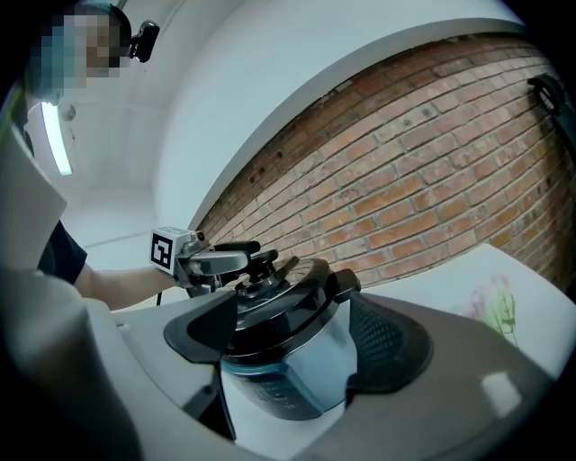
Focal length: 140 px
Measured from the camera, the spot at (172,184) sits behind the lid at (288,279) by 837 millimeters.
The vector from the spot at (354,178) to the lid at (288,279) has a length of 382 millimeters.
The spot at (354,178) has a depth from the camera of 408 millimeters.
From the camera's viewpoint, the farther of the spot at (362,140) and the spot at (209,212) is the spot at (209,212).
Seen from the camera, the spot at (169,271) lies at a depth of 177 millimeters.
Checking the spot at (375,171) against the spot at (328,210), the farther from the camera turns out to be the spot at (328,210).
